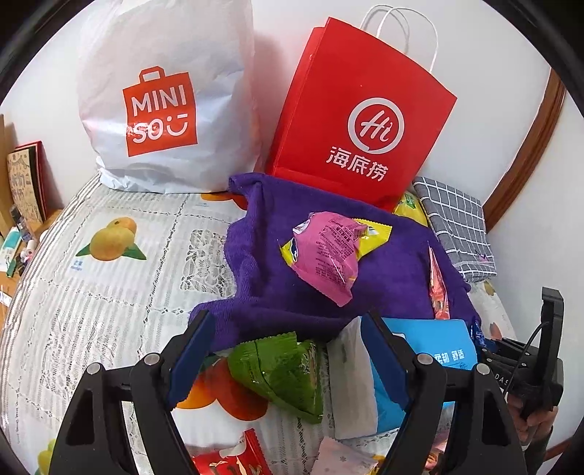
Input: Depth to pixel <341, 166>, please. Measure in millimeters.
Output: About 296 millimeters.
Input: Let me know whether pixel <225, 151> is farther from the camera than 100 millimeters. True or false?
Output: true
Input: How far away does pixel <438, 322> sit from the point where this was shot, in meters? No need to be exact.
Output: I'd say 0.17 meters.
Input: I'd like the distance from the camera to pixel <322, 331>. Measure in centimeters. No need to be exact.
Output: Maybe 17 centimeters.
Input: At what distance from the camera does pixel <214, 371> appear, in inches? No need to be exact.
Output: I'd say 6 inches.
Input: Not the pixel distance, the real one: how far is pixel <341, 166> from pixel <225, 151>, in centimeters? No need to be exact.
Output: About 16 centimeters apart.
